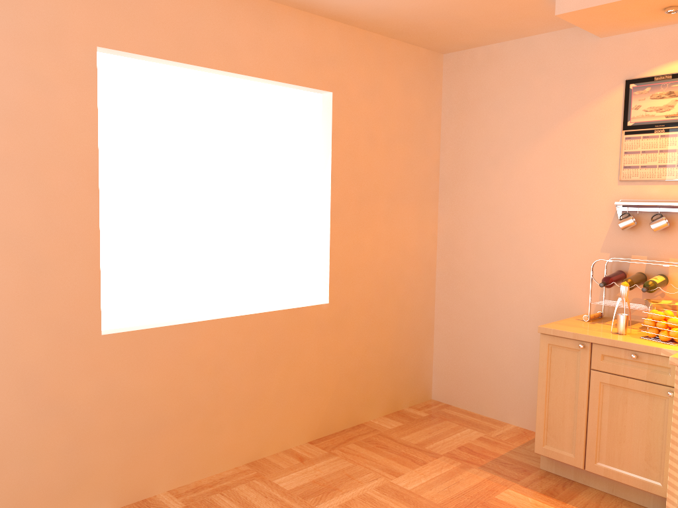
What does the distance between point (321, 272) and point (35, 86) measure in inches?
78.3

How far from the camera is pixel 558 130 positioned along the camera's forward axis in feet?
12.6

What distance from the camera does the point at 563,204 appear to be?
385 cm

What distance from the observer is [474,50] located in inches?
168

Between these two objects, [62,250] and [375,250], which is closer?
[62,250]

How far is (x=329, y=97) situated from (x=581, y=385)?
2.28 metres

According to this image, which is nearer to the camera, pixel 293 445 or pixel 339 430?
pixel 293 445

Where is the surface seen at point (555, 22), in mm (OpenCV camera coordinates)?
(1347, -1442, 3658)

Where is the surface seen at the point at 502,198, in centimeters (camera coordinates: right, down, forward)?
(116, -39, 417)

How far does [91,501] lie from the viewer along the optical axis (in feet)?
9.39

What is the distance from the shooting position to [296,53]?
352 cm

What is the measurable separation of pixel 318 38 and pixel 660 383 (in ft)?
8.88

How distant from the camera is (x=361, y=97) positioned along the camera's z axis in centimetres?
391

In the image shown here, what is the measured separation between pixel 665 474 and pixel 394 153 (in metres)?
2.53

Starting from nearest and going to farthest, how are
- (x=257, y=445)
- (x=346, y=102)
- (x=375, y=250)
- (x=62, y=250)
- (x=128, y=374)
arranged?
1. (x=62, y=250)
2. (x=128, y=374)
3. (x=257, y=445)
4. (x=346, y=102)
5. (x=375, y=250)

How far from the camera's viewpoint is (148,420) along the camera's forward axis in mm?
3037

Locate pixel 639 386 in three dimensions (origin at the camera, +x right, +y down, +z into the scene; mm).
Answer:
(1523, 673, 2978)

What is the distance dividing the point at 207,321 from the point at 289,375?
709 millimetres

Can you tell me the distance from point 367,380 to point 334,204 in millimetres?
1289

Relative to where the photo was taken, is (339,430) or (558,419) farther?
(339,430)

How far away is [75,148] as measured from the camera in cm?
269

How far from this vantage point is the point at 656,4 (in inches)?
119

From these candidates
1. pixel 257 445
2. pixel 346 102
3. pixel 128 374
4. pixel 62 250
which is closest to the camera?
pixel 62 250
